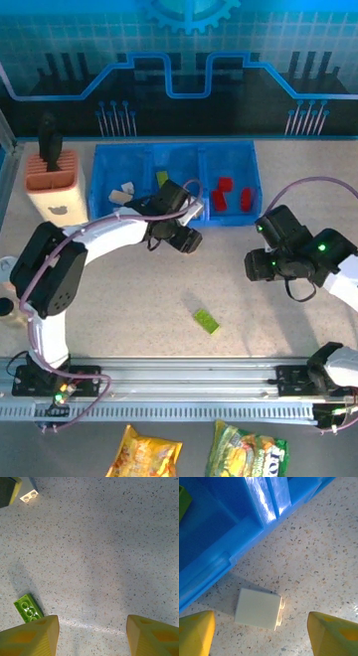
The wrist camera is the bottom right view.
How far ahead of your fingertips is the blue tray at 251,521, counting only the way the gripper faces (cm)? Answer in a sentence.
Counting only the direction the gripper points, the blue tray at 251,521 is ahead of the jaw tips by 3 cm.
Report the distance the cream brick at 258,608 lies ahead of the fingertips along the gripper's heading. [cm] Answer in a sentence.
Ignoring sideways offset, the cream brick at 258,608 is ahead of the fingertips along the gripper's axis by 3 cm.
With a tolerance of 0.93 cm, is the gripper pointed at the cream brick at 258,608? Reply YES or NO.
NO.
